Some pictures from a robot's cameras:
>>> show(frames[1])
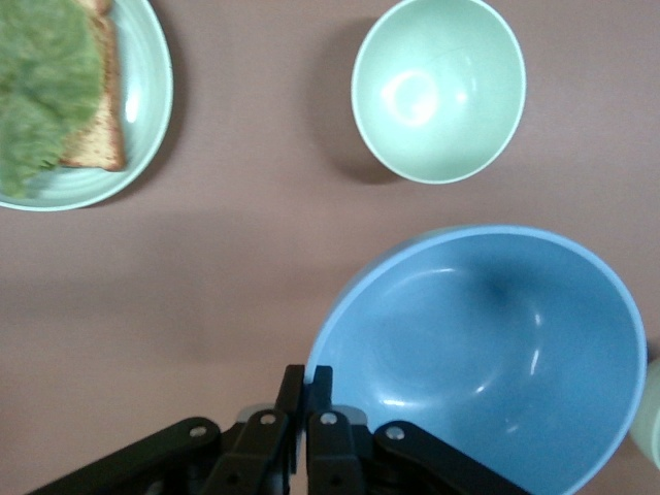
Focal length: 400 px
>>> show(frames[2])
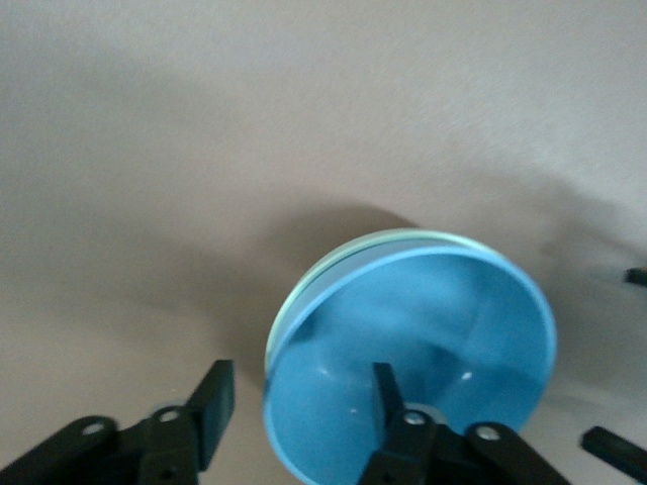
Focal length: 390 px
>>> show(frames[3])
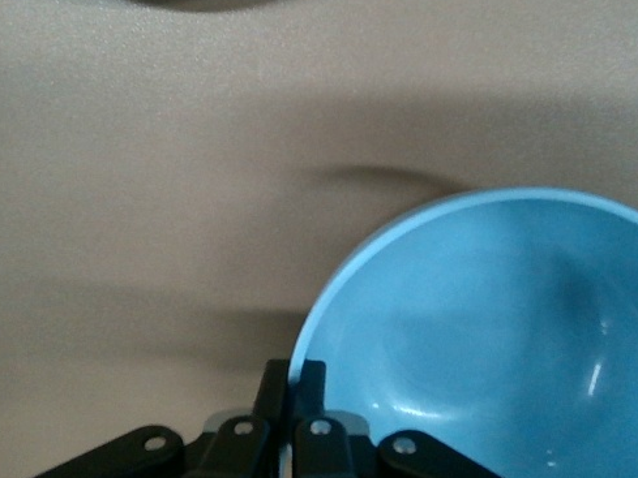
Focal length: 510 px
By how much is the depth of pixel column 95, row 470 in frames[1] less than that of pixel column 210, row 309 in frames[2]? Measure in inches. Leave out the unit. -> 5
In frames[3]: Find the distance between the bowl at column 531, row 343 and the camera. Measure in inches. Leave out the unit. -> 8
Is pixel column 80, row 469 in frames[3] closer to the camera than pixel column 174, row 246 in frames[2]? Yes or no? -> yes
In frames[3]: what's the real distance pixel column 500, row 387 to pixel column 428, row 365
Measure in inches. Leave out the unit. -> 1
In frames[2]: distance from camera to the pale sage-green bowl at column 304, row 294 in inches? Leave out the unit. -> 6
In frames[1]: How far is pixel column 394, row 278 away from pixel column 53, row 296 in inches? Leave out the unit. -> 12
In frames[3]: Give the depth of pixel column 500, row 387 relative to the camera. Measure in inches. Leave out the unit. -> 8
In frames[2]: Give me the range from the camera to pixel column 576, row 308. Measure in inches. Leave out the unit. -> 9
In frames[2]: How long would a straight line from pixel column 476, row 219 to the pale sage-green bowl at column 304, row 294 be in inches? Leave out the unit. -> 5
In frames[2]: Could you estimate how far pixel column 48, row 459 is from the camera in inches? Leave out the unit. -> 4
